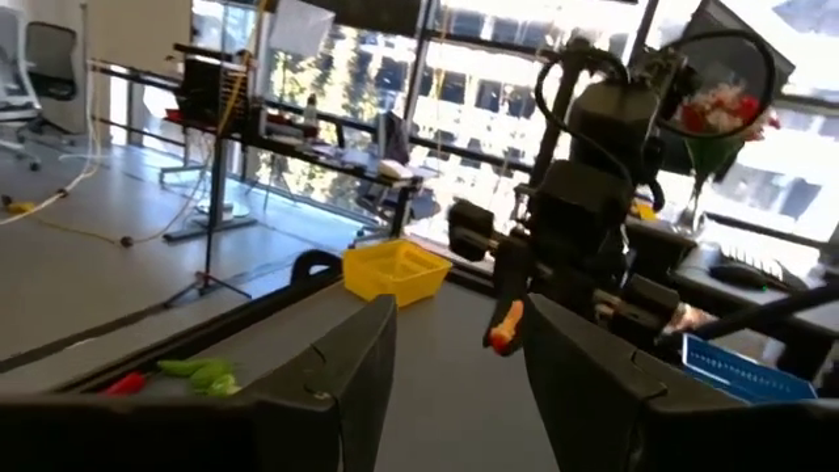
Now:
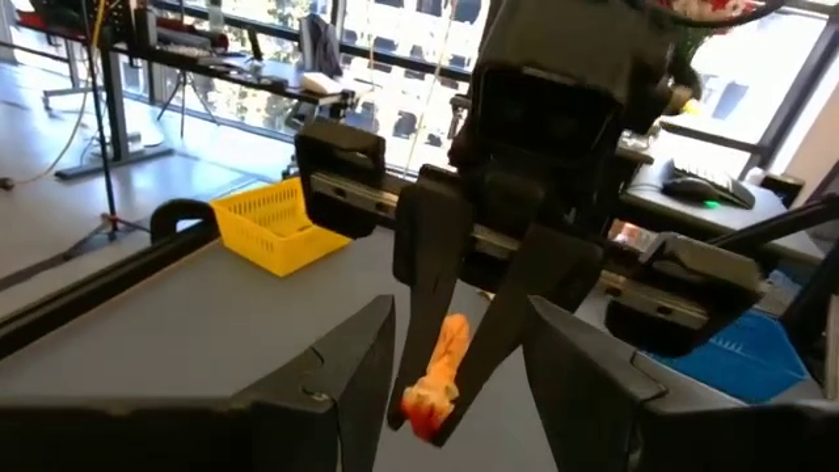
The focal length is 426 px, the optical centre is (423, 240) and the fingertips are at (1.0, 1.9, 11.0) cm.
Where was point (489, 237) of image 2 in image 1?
[543, 268]
